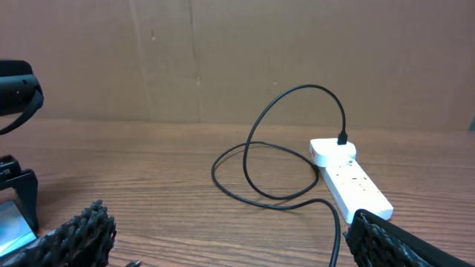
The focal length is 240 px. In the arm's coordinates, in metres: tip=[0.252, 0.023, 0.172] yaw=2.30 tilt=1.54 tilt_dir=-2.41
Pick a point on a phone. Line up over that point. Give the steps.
Phone: pixel (17, 234)
Going straight down, the gripper lands: below the image
Error right in the image ≈ -0.284 m
Error up in the image ≈ 0.145 m
Image right, in the arm's axes = (cos(yaw), sin(yaw)) = (cos(2.30), sin(2.30)) = (-0.666, 0.746)
Image up, in the arm's axes = (-sin(yaw), cos(yaw)) = (-0.746, -0.666)
Move = error right · image right + error up · image up = -0.284 · (-0.666, 0.746) + 0.145 · (-0.746, -0.666) = (0.081, -0.308) m
Target = tip + move = (0.252, 0.023) + (0.081, -0.308) = (0.333, -0.285) m
Distance to move = √(0.081² + (-0.308)²) = 0.318 m
Lined up to begin with (within 0.02 m)? 0.318 ≥ 0.02, so no
